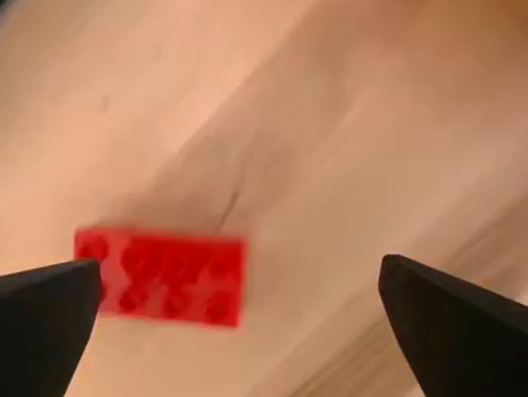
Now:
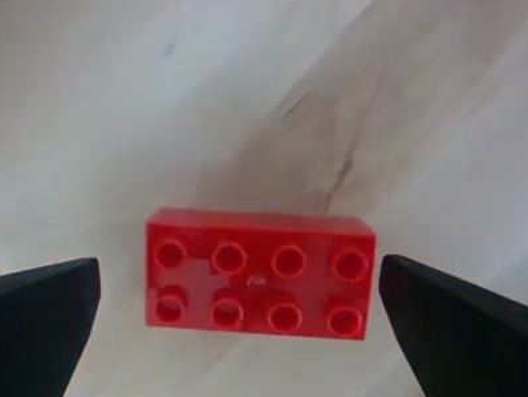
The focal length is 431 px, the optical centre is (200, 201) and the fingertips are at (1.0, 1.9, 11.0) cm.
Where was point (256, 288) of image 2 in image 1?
[164, 285]
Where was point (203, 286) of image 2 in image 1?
[122, 281]
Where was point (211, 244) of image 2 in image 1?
[130, 251]
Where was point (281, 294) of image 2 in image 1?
[183, 290]
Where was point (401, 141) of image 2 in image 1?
[277, 179]
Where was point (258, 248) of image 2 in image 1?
[168, 255]
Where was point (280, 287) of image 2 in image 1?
[183, 285]
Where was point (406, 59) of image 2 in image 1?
[275, 120]
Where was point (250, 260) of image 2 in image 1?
[161, 264]
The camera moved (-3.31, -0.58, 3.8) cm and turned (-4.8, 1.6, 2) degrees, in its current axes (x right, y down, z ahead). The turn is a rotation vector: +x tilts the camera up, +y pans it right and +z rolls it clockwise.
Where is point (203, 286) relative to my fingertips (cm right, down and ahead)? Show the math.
In image 1: (122, 281)
Lens distortion: small
Corrected for the turn = (122, 281) rotated by (4.8, -1.6, -2) degrees = (113, 247)
Shift in x = 113 − 203 = -90 px
Pixels from centre = 113 − 200 = -87 px
Depth = (focal length × move right − pixels from centre × move ahead) ÷ shift = (431 × (-3.31) − (-87) × 3.8) ÷ (-90) = (-1426.61 − (-330.6)) ÷ (-90) = -1096.01 ÷ (-90) = 12.2 cm
Right of the camera = (x − centre x) × depth ÷ focal length = (203 − 200) × 12.2 ÷ 431 = 0.1 cm
Down from the camera = (y − centre y) × depth ÷ focal length = (286 − 201) × 12.2 ÷ 431 = 2.4 cm
From the fingertips = (right, down, depth) − fingertips = (0.1, 2.4, 12.2) − (1.0, 1.9, 11.0) = (-0.9, 0.5, 1.2) cm
If I closed now, would that point be between the fingertips? maybe
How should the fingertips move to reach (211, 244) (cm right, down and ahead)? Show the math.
In image 1: (130, 251)
Lens distortion: small
Corrected for the turn = (130, 251) rotated by (4.8, -1.6, -2) degrees = (119, 217)
Shift in x = 119 − 211 = -92 px
Pixels from centre = 119 − 200 = -81 px
Depth = (focal length × move right − pixels from centre × move ahead) ÷ shift = (431 × (-3.31) − (-81) × 3.8) ÷ (-92) = (-1426.61 − (-307.8)) ÷ (-92) = -1118.81 ÷ (-92) = 12.2 cm
Right of the camera = (x − centre x) × depth ÷ focal length = (211 − 200) × 12.2 ÷ 431 = 0.3 cm
Down from the camera = (y − centre y) × depth ÷ focal length = (244 − 201) × 12.2 ÷ 431 = 1.2 cm
From the fingertips = (right, down, depth) − fingertips = (0.3, 1.2, 12.2) − (1.0, 1.9, 11.0) = (-0.7, -0.7, 1.2) cm
If I closed now, would that point be between the fingertips? maybe
